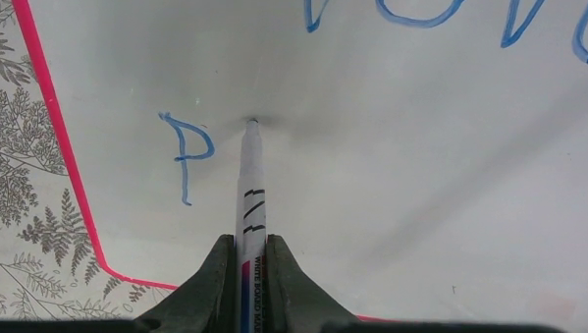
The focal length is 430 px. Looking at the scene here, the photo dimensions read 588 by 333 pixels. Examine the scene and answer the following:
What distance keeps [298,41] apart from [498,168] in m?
0.106

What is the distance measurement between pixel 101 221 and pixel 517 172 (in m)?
0.218

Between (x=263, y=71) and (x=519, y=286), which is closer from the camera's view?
(x=263, y=71)

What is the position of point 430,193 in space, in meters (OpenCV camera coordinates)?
(0.064, 0.013, 0.206)

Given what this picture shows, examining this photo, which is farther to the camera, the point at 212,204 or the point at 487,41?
the point at 212,204

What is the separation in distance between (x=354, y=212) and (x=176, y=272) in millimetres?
141

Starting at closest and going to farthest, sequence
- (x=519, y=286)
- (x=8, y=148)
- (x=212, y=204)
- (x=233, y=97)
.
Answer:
(x=233, y=97), (x=212, y=204), (x=519, y=286), (x=8, y=148)

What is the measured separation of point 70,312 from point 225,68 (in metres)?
0.269

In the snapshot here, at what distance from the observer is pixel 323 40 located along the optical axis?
0.483ft

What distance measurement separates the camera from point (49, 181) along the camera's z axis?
31.0 cm

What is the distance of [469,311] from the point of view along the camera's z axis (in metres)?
0.305

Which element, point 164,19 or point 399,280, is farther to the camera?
point 399,280

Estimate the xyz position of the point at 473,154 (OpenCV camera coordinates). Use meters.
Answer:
(0.074, -0.005, 0.186)

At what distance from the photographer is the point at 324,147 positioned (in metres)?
0.186

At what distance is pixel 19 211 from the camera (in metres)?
0.308

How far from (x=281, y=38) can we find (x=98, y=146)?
10.4 cm

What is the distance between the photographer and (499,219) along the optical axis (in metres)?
0.220

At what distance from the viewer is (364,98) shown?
16.5cm

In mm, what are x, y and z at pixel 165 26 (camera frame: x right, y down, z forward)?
(-44, -48, 145)

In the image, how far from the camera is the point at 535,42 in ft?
0.477

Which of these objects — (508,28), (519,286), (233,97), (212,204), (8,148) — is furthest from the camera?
(8,148)

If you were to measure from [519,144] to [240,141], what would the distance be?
11.4 centimetres

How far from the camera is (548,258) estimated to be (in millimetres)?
246
